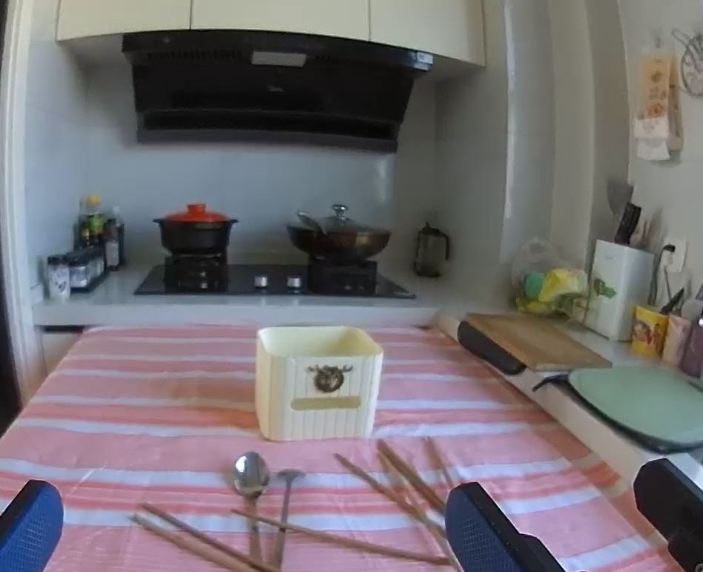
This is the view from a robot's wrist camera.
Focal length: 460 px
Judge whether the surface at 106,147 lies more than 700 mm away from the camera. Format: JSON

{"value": true}

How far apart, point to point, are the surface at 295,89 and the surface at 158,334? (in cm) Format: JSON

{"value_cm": 89.5}

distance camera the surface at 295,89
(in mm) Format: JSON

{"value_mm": 1371}

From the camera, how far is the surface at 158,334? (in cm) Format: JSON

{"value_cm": 94.2}

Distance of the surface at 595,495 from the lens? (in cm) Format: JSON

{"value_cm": 51.3}

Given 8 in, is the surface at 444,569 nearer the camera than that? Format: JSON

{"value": false}

